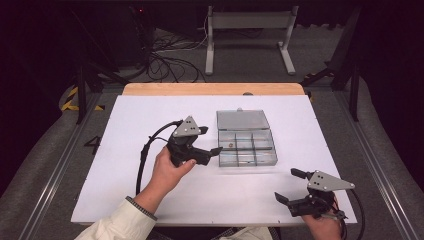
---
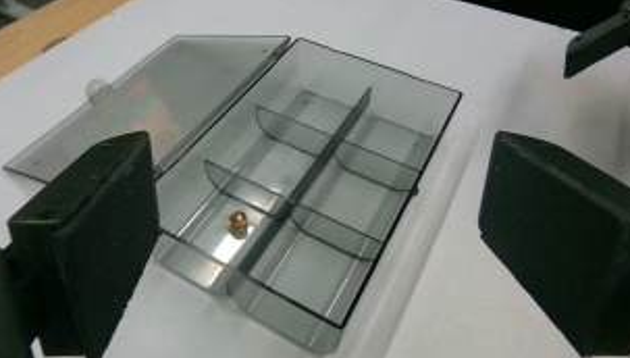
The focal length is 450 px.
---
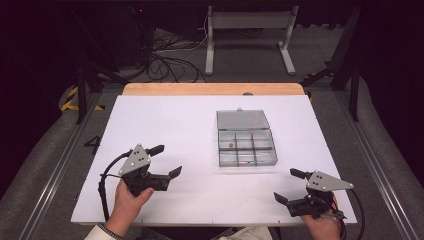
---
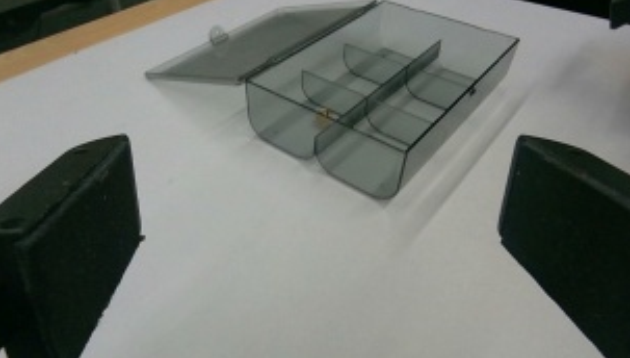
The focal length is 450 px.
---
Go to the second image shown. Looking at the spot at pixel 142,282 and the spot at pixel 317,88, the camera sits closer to the spot at pixel 142,282.
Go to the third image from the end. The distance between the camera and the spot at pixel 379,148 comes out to 32 cm.
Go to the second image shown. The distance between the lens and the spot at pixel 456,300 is 25 cm.
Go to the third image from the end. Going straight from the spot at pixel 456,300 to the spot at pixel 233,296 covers 12 cm.
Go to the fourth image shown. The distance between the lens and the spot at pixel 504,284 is 24 cm.
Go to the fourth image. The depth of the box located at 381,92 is 35 cm.
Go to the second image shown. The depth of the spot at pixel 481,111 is 36 cm.
